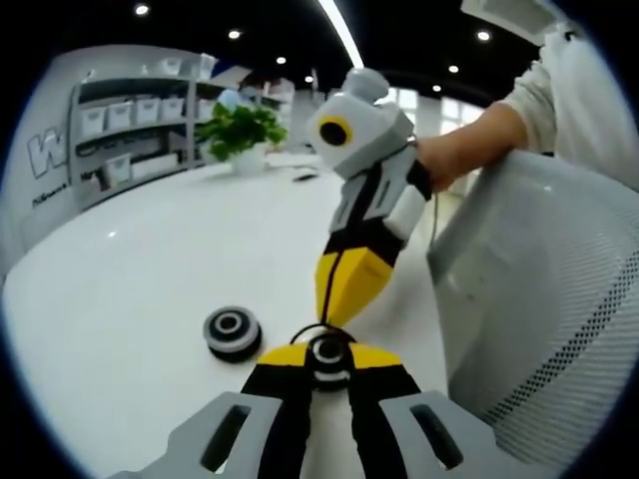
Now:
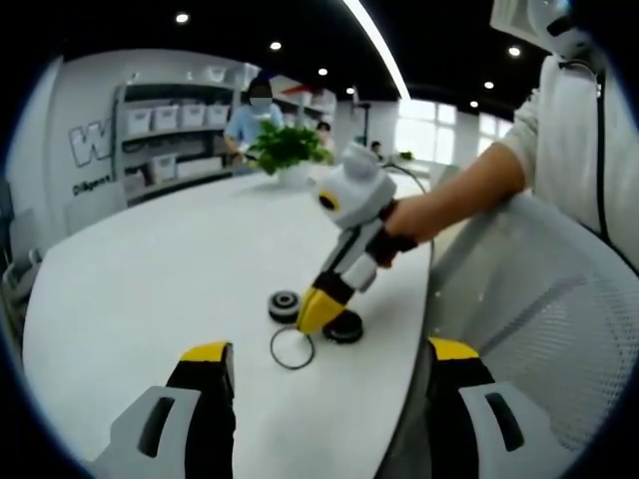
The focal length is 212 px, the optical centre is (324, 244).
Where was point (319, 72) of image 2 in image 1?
[277, 60]
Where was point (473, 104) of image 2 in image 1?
[436, 88]
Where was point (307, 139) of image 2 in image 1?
[262, 118]
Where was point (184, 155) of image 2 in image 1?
[139, 154]
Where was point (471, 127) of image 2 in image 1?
[433, 111]
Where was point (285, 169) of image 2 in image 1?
[238, 154]
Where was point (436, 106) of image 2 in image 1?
[397, 91]
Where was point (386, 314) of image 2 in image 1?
[394, 320]
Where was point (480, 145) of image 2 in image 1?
[443, 128]
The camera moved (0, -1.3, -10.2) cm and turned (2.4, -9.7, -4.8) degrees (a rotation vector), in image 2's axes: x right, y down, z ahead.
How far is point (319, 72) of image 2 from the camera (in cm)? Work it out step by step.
Same point in image 1: (277, 60)
Lens distortion: too large to triangulate
Depth ≈ 334.3 cm
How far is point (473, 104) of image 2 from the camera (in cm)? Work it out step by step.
Same point in image 1: (436, 88)
Lens distortion: too large to triangulate
Depth ≈ 295.6 cm
